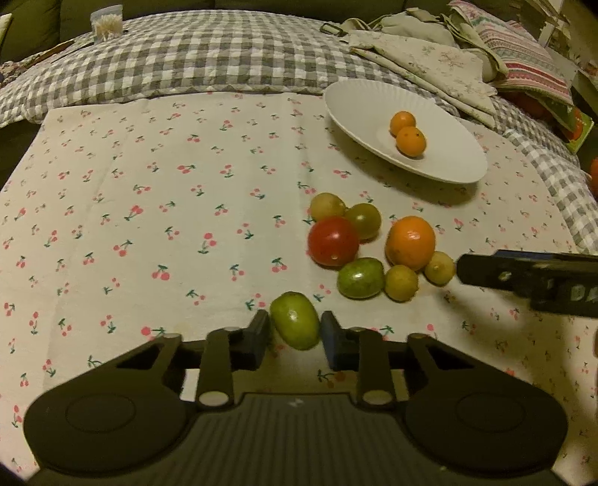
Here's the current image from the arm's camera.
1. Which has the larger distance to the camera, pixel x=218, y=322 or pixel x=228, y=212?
pixel x=228, y=212
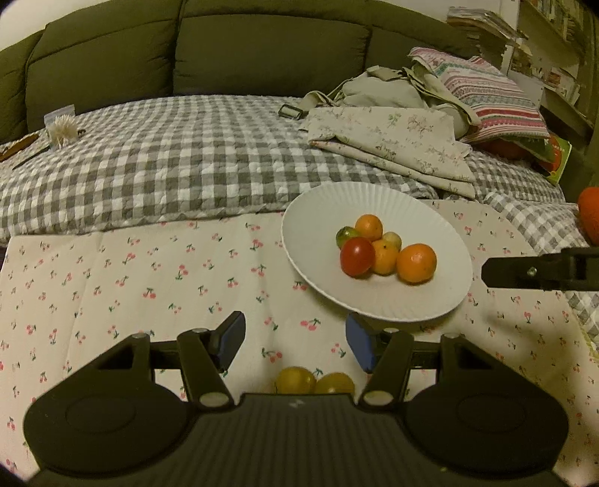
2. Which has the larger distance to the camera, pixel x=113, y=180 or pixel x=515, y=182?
pixel x=515, y=182
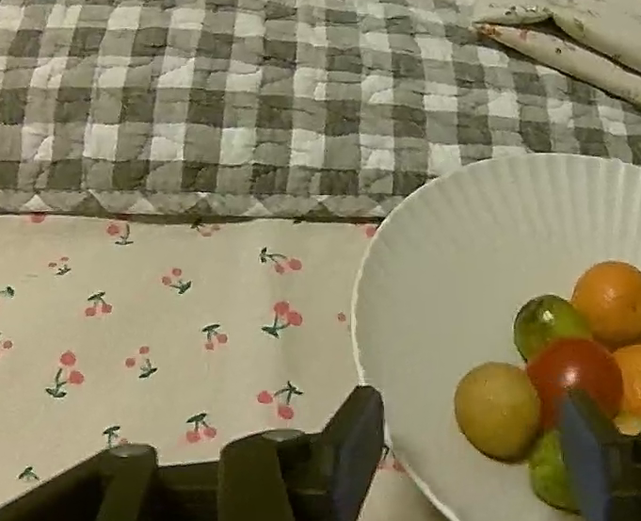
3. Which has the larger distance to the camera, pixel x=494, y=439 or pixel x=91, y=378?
pixel x=91, y=378
